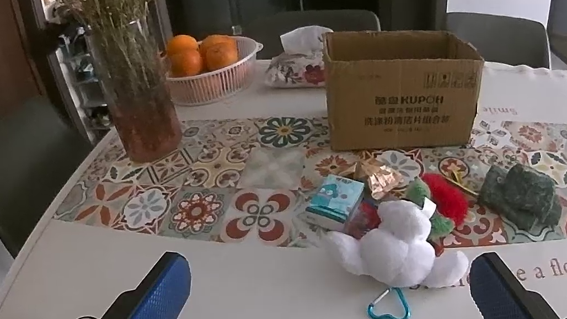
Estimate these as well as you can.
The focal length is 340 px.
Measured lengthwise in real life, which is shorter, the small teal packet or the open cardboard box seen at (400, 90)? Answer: the small teal packet
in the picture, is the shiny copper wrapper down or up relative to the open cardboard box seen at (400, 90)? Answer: down
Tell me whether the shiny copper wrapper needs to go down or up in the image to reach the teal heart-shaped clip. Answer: down
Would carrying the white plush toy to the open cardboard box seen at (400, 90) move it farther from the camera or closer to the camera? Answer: farther
